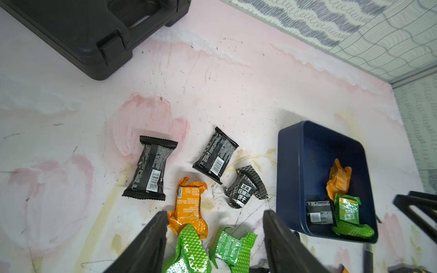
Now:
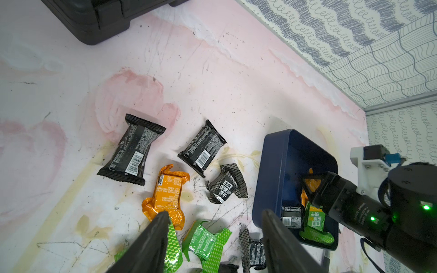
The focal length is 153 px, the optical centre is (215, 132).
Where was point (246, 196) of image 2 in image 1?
[266, 196]
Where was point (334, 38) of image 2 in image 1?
[339, 15]
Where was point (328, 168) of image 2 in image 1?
[353, 154]
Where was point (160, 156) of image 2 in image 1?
[177, 169]
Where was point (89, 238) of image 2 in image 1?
hidden
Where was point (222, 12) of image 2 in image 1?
[217, 19]
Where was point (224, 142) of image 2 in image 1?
[237, 145]
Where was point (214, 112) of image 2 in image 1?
[223, 118]
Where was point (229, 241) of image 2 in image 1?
[256, 245]
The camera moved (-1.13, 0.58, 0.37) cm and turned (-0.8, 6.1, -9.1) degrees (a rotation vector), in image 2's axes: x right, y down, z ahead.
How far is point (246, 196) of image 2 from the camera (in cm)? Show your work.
Match in image 1: (266, 196)
Lens distortion: small, but non-square pixels can throw off triangulation
Estimated depth ≈ 25.9 cm
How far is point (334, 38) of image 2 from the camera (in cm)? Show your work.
Match in image 1: (339, 15)
Lens distortion: small, but non-square pixels can throw off triangulation
Estimated depth ≈ 45.6 cm
